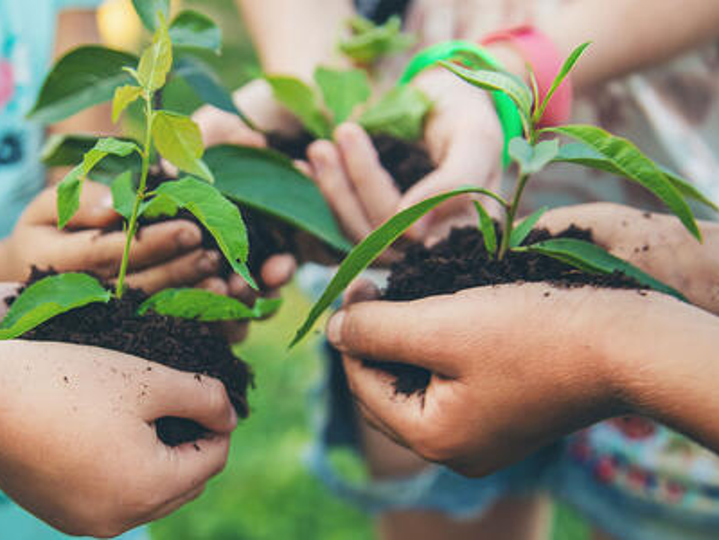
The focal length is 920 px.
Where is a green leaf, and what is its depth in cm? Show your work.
Position in the image: (374, 251)
Endpoints: (292, 342), (480, 188)
Span in the image = √((480 − 292)² + (342 − 188)²) = 243 px
Actual span ≈ 8.7 cm
Depth = focal length × actual span / span in the image = 920 × 8.7 / 243 = 32.9 cm
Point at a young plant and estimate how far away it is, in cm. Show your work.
Position in the image: (527, 166)
Endpoints: (297, 332), (649, 159)
Span in the image = √((649 − 297)² + (332 − 159)²) = 392 px
Actual span ≈ 13.7 cm
Depth = focal length × actual span / span in the image = 920 × 13.7 / 392 = 32.2 cm
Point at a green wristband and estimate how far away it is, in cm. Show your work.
Position in the image: (471, 62)
Endpoints: (428, 47), (522, 128)
Span in the image = √((522 − 428)² + (128 − 47)²) = 124 px
Actual span ≈ 5.8 cm
Depth = focal length × actual span / span in the image = 920 × 5.8 / 124 = 43.0 cm
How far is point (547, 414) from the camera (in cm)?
33.7
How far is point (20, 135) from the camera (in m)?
0.566
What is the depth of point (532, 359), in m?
0.329
